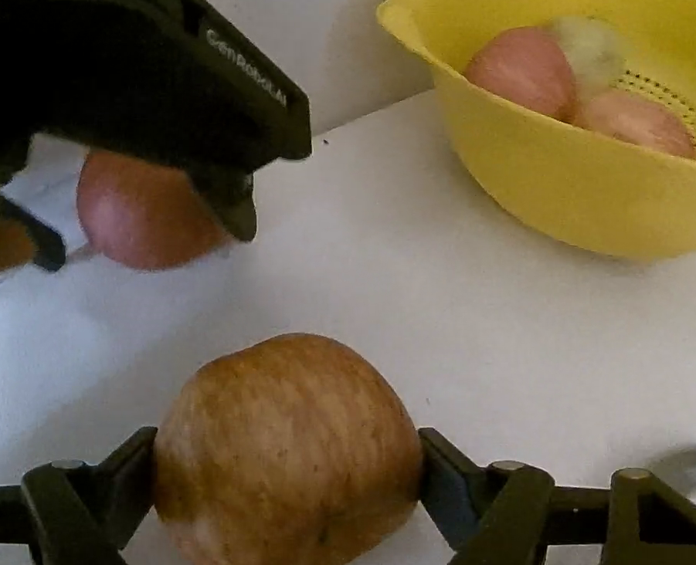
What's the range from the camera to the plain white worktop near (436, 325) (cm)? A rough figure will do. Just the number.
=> 22
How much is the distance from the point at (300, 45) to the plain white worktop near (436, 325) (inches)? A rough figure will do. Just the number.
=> 6
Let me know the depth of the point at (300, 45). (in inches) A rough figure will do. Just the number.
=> 10
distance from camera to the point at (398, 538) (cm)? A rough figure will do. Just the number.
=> 16
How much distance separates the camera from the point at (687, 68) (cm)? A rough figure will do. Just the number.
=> 25
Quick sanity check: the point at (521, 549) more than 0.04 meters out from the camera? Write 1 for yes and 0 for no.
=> 1
